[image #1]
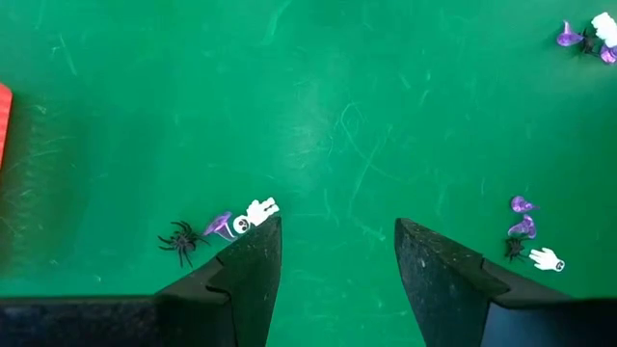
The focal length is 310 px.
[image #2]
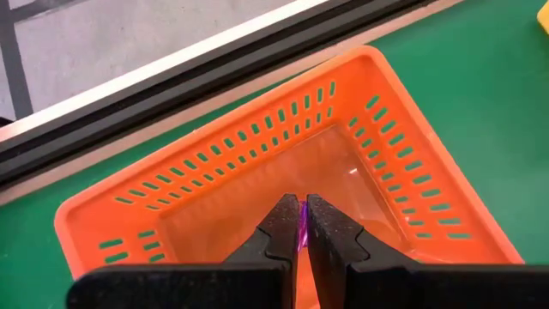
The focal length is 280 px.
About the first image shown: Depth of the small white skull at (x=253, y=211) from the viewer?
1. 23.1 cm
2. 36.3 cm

1.

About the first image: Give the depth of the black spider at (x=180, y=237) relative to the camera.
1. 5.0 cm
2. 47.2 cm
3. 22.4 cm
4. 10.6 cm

3.

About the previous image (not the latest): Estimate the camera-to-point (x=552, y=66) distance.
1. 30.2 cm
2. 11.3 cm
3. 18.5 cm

1.

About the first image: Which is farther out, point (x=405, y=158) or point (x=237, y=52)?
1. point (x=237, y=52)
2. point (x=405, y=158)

2.

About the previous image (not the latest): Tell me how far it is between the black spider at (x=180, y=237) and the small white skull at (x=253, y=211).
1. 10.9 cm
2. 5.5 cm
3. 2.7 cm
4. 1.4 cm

2.

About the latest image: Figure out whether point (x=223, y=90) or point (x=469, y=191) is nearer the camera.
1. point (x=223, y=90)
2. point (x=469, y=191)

2.

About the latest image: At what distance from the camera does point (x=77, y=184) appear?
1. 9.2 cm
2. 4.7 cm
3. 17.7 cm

3.

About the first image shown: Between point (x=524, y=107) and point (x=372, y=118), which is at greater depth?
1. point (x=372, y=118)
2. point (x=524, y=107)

2.

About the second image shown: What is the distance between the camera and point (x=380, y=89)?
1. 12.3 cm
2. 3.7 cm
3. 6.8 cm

1.

